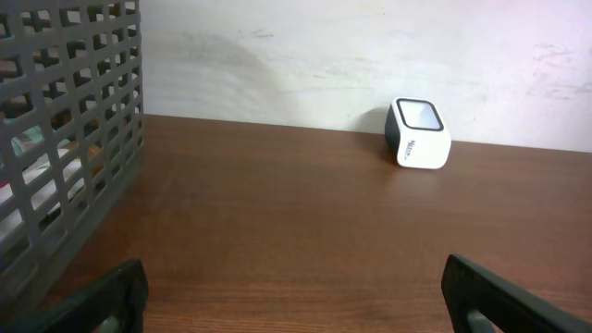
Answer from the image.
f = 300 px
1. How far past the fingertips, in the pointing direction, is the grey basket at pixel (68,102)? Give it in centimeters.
About 17.3 cm, forward only.
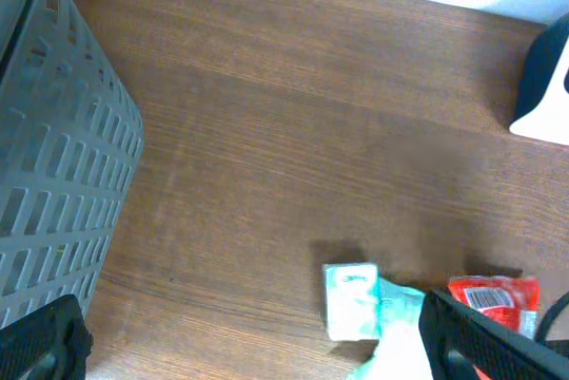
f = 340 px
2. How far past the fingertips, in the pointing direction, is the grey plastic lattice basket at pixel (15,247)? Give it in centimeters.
About 9.5 cm, forward only.
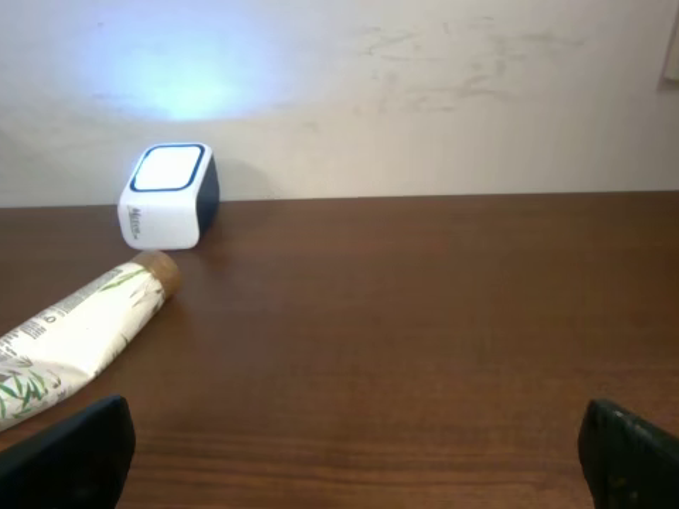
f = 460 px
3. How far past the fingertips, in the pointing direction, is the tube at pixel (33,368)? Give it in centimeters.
About 17.6 cm, forward only.
